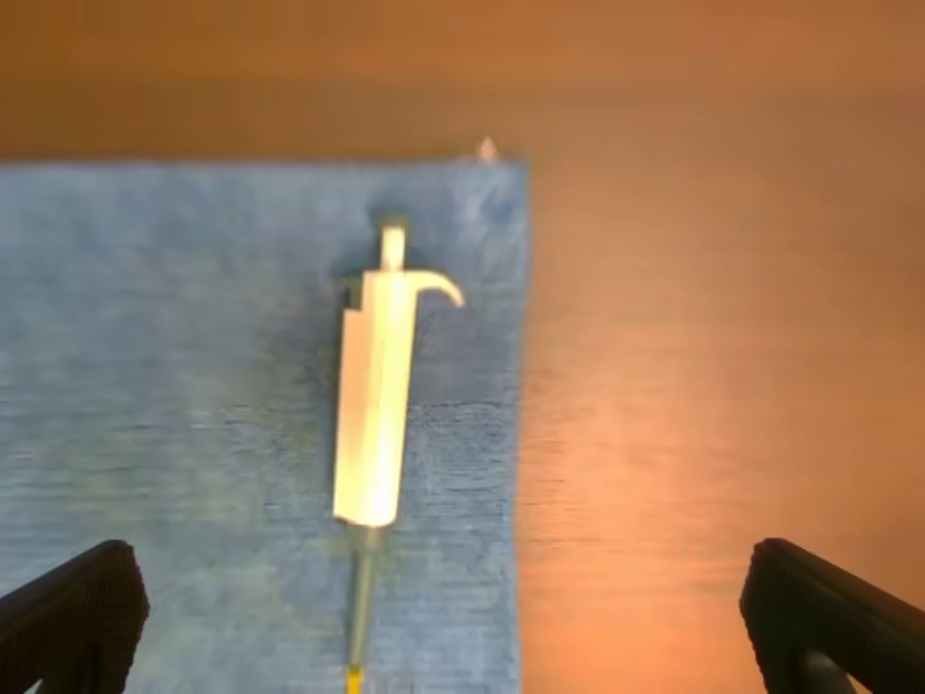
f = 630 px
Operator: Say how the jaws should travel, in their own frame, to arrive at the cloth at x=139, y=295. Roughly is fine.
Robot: Go 16 cm to the left, 4 cm down and 22 cm forward.
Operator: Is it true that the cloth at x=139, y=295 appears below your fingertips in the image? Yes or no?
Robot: No.
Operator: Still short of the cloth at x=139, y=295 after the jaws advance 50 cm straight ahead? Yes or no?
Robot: No
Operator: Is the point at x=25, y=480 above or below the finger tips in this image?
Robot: The point at x=25, y=480 appears above the finger tips in the image.
